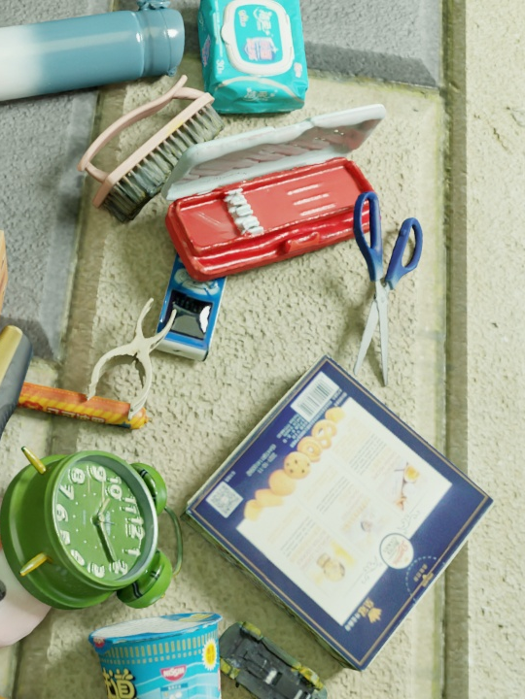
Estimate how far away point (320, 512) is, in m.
0.694
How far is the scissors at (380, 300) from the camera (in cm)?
78.2
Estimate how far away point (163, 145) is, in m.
0.765
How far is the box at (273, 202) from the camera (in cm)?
75.7
